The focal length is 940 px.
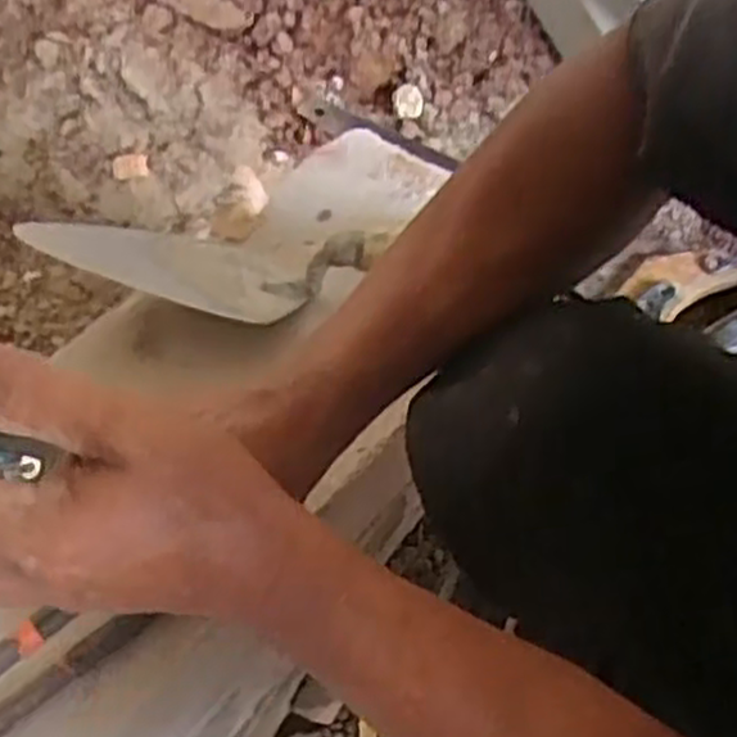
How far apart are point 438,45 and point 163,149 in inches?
11.97

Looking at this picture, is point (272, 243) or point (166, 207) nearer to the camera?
point (272, 243)

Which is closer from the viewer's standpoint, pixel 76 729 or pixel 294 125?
pixel 76 729

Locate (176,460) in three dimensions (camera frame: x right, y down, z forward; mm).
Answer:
(-56, 28, 279)

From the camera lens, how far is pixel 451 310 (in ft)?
1.306

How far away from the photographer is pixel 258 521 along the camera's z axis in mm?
287

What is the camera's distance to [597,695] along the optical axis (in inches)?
12.11

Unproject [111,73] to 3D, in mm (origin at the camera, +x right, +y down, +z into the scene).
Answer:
(-256, -289, 1012)

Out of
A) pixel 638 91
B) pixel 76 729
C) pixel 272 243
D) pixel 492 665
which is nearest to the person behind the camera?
pixel 492 665

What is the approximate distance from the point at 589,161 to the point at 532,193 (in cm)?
2.5

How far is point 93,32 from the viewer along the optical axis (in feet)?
3.353

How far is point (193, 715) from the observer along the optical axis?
0.495 metres

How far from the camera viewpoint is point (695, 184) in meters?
0.349

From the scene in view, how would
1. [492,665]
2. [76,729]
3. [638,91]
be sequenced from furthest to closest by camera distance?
[76,729]
[638,91]
[492,665]

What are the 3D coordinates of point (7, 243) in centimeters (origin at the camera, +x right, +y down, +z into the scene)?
(-34.2, -11.4, 94.2)

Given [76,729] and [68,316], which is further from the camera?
[68,316]

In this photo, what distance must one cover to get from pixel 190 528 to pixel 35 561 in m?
0.044

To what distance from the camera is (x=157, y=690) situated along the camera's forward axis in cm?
45.8

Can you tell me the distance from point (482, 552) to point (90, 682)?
19.9 centimetres

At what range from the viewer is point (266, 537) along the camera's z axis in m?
0.287

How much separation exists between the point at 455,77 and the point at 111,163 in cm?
36.4

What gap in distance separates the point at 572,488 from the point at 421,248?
0.386 feet

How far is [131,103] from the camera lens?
101.2cm
